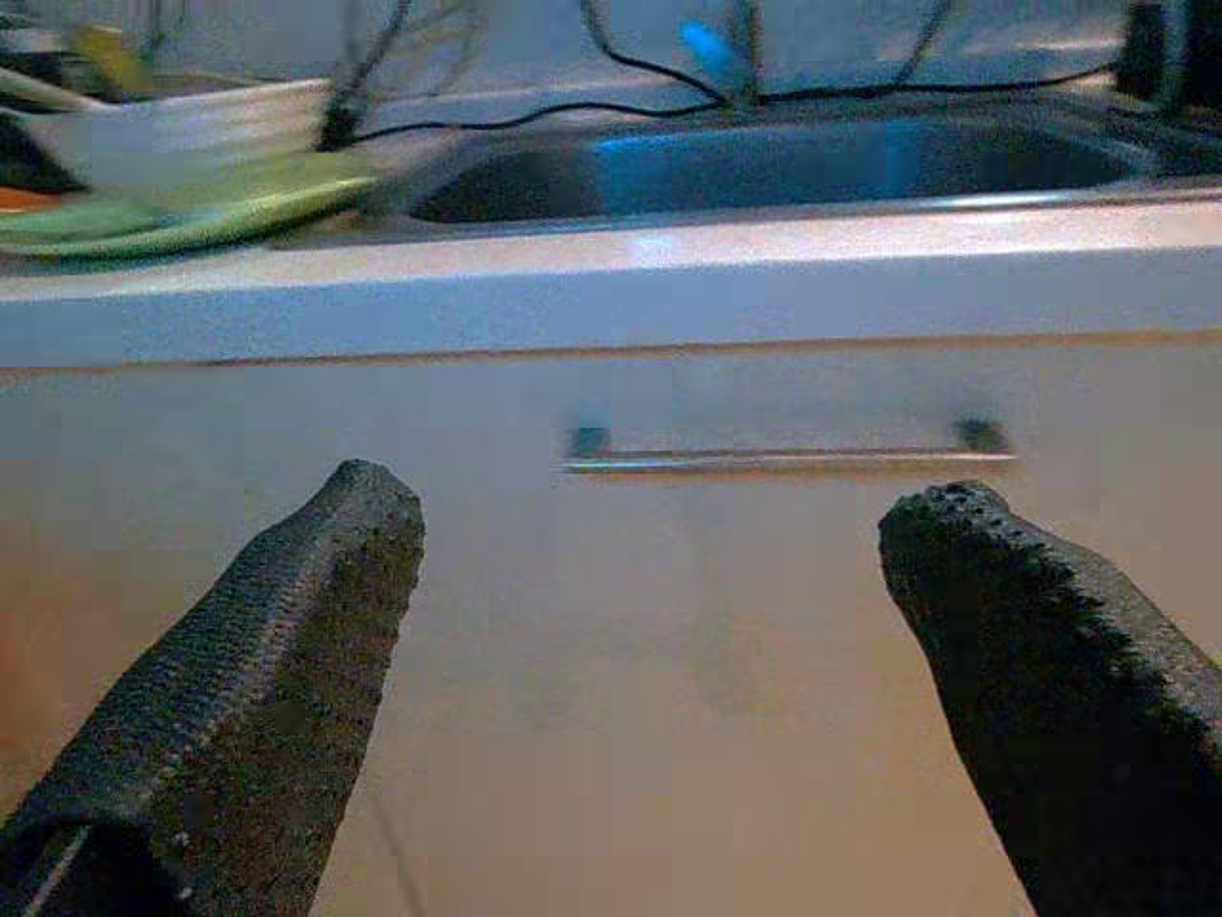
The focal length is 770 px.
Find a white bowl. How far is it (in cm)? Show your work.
Location: (138, 151)
Edges: (175, 98), (186, 183)
Size in the image = √((186 - 175)² + (183 - 98)²) = 86 px
Physical size ≈ 4.7 cm
Distance = focal length · physical size / size in the image = 770 · 4.7 / 86 = 42.1 cm
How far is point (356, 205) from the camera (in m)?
0.48
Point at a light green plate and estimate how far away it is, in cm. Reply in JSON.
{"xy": [256, 199], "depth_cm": 45.3}
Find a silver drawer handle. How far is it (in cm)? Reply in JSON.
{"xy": [982, 447], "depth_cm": 33.5}
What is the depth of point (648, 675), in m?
0.44
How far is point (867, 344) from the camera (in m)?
0.32
